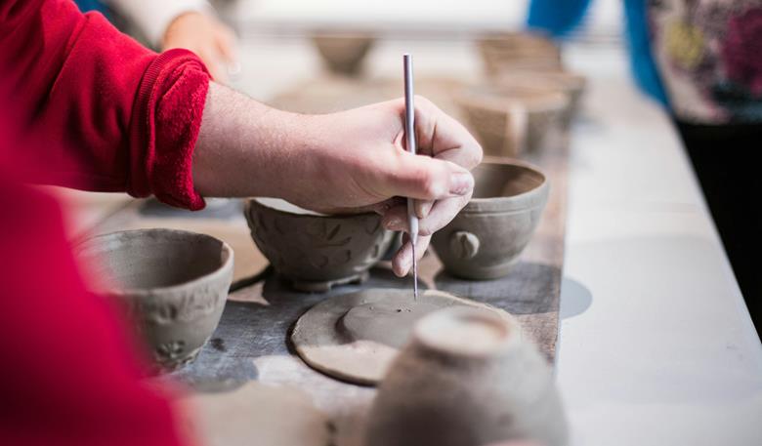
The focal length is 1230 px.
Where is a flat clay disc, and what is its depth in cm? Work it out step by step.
Pixel: (365, 329)
Edge pixels: (297, 352), (504, 311)
Apparent size = √((504 - 297)² + (352 - 311)²) = 211 px
True size ≈ 12.9 cm
Depth = focal length × true size / apparent size = 1230 × 12.9 / 211 = 75.2 cm
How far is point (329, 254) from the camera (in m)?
0.813
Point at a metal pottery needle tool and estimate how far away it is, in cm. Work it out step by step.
Pixel: (412, 149)
Edge pixels: (406, 54), (416, 298)
Apparent size = √((416 - 406)² + (298 - 54)²) = 244 px
True size ≈ 14.9 cm
Depth = focal length × true size / apparent size = 1230 × 14.9 / 244 = 75.1 cm
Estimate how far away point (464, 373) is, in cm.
59.3
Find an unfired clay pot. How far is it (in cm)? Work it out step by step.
Pixel: (164, 286)
Edge pixels: (100, 235), (213, 331)
Apparent size = √((213 - 100)² + (331 - 235)²) = 148 px
True size ≈ 8.7 cm
Depth = focal length × true size / apparent size = 1230 × 8.7 / 148 = 72.3 cm
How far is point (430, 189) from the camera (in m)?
0.725
